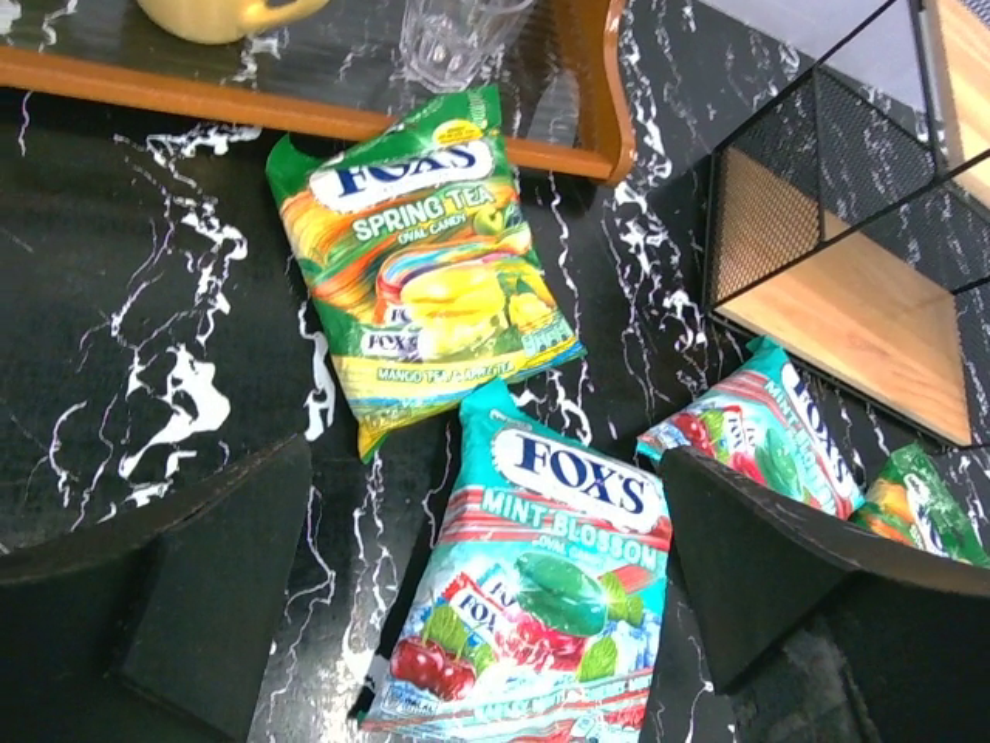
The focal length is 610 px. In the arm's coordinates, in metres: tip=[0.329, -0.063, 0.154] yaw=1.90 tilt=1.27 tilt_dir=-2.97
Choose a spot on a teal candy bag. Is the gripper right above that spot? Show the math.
Teal candy bag: pixel (531, 638)
Going straight down, the gripper lands at: (349, 522)
Error right in the image: about 0.075 m
Error up in the image: about -0.048 m
Image right, in the arm's axes = (cos(yaw), sin(yaw)) = (cos(1.90), sin(1.90)) = (-0.323, 0.946)
Image up, in the arm's axes = (-sin(yaw), cos(yaw)) = (-0.946, -0.323)
Move = error right * image right + error up * image up = 0.075 * (-0.323, 0.946) + (-0.048) * (-0.946, -0.323) = (0.021, 0.086) m
Goal = tip + move = (0.329, -0.063) + (0.021, 0.086) = (0.350, 0.023) m
Distance to move = sqrt(0.021^2 + 0.086^2) = 0.089 m
Lined up (within 0.02 m)? 0.089 >= 0.02, so no
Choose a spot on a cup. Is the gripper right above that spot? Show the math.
Cup: pixel (449, 34)
Going straight down, the gripper lands at: (349, 522)
Error right in the image: about 0.015 m
Error up in the image: about 0.244 m
Image right, in the arm's axes = (cos(yaw), sin(yaw)) = (cos(1.90), sin(1.90)) = (-0.323, 0.946)
Image up, in the arm's axes = (-sin(yaw), cos(yaw)) = (-0.946, -0.323)
Move = error right * image right + error up * image up = 0.015 * (-0.323, 0.946) + 0.244 * (-0.946, -0.323) = (-0.236, -0.065) m
Goal = tip + move = (0.329, -0.063) + (-0.236, -0.065) = (0.093, -0.128) m
Distance to move = sqrt((-0.236)^2 + (-0.065)^2) = 0.245 m
Lined up (within 0.02 m)? 0.245 >= 0.02, so no
